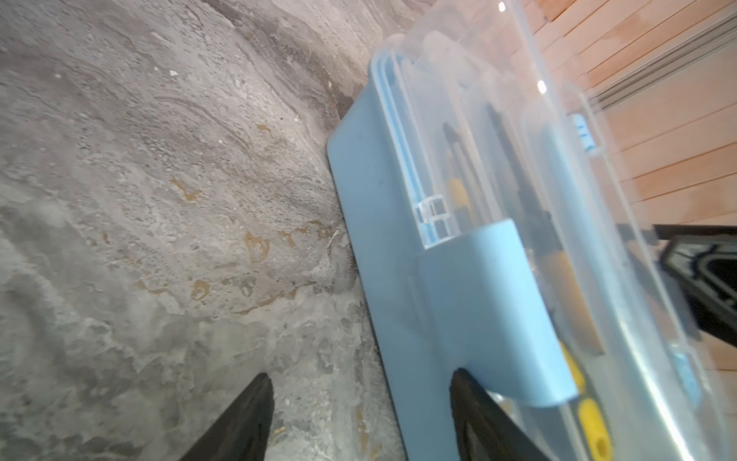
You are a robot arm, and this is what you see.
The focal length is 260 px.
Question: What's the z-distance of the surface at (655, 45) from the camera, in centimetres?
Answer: Approx. 57.2 cm

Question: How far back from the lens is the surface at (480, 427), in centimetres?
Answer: Approx. 7.1 cm

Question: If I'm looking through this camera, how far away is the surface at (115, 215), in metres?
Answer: Approx. 0.115 m

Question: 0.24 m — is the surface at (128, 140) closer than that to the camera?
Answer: Yes

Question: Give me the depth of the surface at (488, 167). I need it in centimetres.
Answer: Approx. 11.0 cm

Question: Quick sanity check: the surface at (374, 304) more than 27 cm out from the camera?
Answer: No

